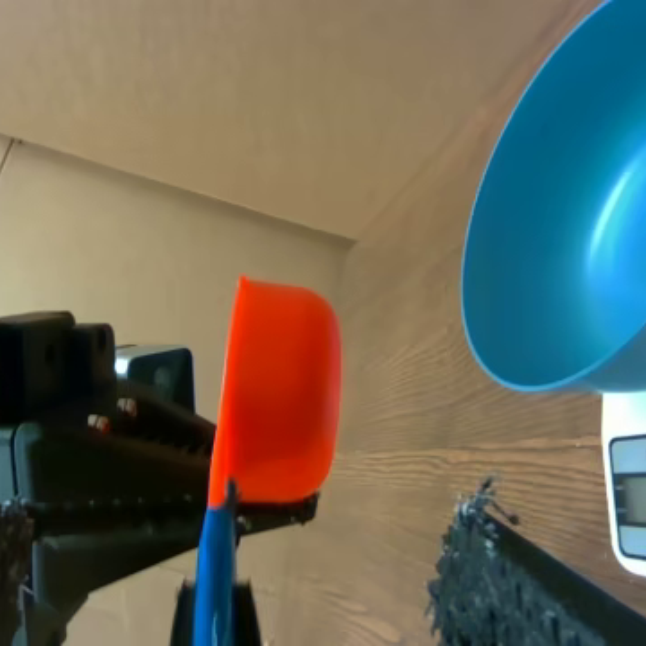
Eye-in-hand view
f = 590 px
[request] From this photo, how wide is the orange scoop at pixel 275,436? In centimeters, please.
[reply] 2.6 centimeters
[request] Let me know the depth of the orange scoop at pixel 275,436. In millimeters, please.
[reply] 123 millimeters
